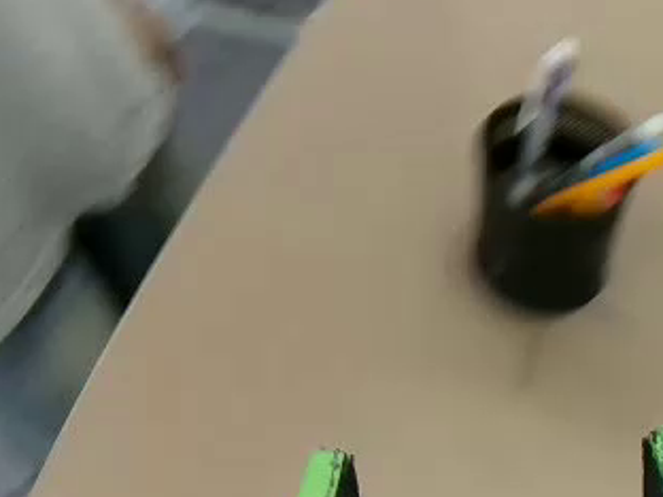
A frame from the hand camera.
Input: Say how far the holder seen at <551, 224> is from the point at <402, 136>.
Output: Around 16.6 cm.
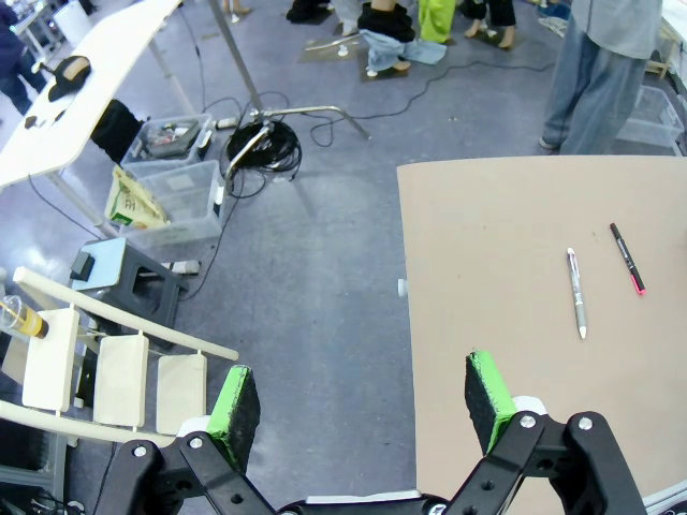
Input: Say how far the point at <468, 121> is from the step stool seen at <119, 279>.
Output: Around 179.4 cm.
